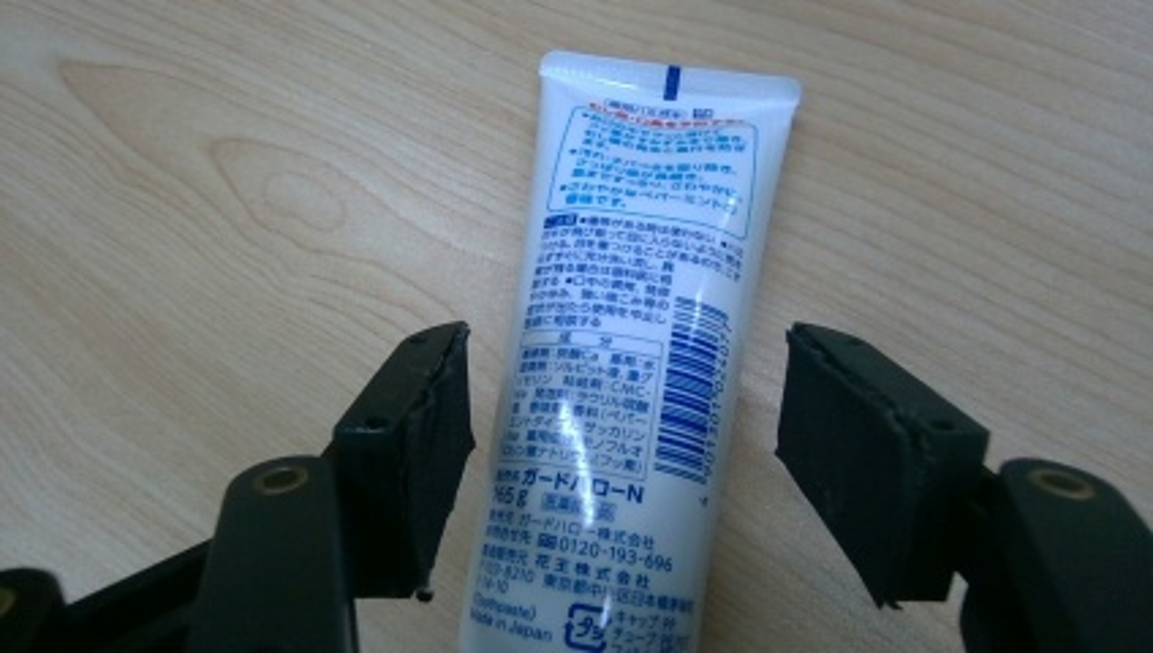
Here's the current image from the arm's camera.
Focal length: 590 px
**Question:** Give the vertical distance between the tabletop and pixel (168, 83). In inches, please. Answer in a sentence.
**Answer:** Relative to the tabletop, the height of pixel (168, 83) is 0.0 in.

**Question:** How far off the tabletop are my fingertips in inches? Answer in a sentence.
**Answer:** To bring its tips level with the tabletop, the hand must descend 0.8 in.

